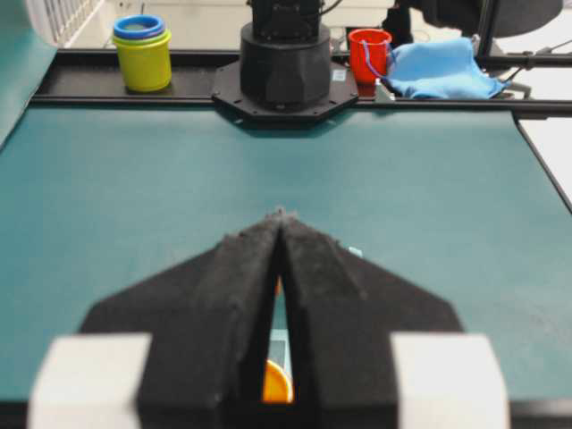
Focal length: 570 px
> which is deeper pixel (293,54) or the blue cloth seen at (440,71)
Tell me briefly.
The blue cloth seen at (440,71), I'd say.
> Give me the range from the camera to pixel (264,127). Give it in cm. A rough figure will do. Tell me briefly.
Maybe 64 cm.
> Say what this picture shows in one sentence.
A gripper with dark fingers is held over a teal tabletop, with a black robot base, colorful cups and a blue cloth at the far edge.
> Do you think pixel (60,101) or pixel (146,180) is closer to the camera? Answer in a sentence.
That would be pixel (146,180).
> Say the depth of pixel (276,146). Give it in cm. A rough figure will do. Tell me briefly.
Close to 61 cm.
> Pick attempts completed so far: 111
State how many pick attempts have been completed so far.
111 pick attempts have been completed so far.
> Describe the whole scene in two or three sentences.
The view looks past a dark gripper with white parts at its sides onto a mostly clear teal table. Behind the fingers, small items are partly hidden, including something round and orange-yellow near the bottom. Along the far edge are a black robot base, a yellow cup with blue at its rim, a red container and a light blue cloth.
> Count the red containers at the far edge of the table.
There is one red container.
